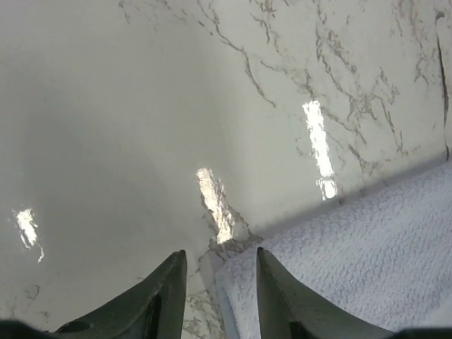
* **sideways move to the towel at (415, 254):** right 12 centimeters
* **the towel at (415, 254) distance along gripper axis:** 4 centimeters
